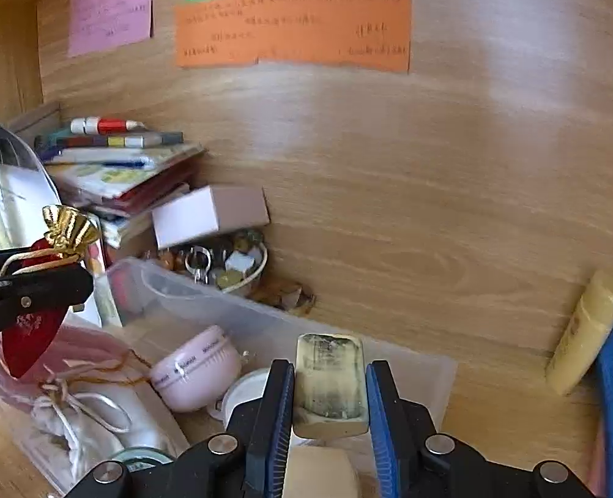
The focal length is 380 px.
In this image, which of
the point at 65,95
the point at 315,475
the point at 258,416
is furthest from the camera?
the point at 65,95

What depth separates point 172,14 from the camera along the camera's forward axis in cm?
28.3

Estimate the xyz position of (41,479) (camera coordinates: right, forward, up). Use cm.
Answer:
(-18.6, 17.5, -15.1)

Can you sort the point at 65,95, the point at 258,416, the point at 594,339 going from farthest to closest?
the point at 65,95, the point at 594,339, the point at 258,416

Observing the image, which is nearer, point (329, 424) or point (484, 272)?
point (329, 424)

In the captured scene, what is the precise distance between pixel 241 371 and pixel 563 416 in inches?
9.89

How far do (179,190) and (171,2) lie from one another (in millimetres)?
181

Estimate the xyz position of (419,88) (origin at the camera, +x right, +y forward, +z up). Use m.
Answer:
(0.077, 0.240, 0.114)

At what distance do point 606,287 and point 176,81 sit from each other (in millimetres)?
390

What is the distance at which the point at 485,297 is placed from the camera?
0.29 metres

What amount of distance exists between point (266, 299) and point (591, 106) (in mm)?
310

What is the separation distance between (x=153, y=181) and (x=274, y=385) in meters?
0.24

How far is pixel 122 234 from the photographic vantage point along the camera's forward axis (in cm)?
28.2

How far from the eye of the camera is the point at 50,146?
34.6cm

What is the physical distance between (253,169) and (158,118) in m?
0.12

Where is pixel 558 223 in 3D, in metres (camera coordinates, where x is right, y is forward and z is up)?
(0.185, 0.234, 0.023)

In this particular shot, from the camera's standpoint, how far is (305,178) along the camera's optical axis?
31.0 centimetres

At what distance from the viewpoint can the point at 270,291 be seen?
1.147 feet

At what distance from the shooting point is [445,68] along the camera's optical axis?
0.740 ft

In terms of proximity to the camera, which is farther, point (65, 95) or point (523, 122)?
point (65, 95)

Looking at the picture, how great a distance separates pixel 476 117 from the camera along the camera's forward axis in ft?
0.76

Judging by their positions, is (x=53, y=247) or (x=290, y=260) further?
(x=290, y=260)

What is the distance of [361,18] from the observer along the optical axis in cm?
23.0
